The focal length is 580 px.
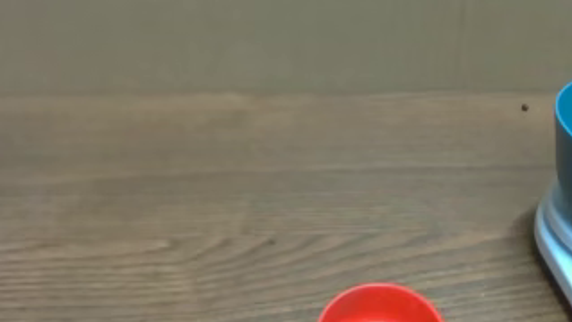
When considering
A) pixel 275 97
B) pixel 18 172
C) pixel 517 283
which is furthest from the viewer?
pixel 275 97

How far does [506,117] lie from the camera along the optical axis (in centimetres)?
55.0

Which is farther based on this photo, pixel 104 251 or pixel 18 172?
pixel 18 172

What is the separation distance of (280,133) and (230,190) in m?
0.102

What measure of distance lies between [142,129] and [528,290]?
1.209 feet

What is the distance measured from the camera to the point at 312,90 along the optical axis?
61.9 centimetres

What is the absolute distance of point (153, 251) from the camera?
39.9 centimetres

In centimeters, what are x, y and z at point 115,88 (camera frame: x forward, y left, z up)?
(62.7, 17.1, 7.4)

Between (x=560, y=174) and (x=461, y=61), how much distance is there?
0.288 metres

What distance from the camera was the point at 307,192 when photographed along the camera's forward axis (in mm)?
452

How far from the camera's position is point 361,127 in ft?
1.784

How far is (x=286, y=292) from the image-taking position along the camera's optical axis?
0.355 m

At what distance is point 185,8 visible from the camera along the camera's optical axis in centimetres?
58.3

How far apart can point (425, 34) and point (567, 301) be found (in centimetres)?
33.3

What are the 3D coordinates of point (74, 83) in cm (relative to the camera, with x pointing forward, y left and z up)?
(62.7, 21.1, 7.9)

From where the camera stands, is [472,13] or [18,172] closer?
[18,172]

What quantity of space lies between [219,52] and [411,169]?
24.2 cm

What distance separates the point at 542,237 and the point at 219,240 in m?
0.213

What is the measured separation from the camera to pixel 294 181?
466 millimetres

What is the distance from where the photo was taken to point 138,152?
52.0 centimetres

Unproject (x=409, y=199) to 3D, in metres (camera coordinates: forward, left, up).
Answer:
(0.435, -0.094, -0.029)

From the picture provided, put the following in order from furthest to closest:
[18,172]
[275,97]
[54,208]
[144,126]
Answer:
[275,97]
[144,126]
[18,172]
[54,208]

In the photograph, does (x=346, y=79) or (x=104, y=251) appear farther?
(x=346, y=79)
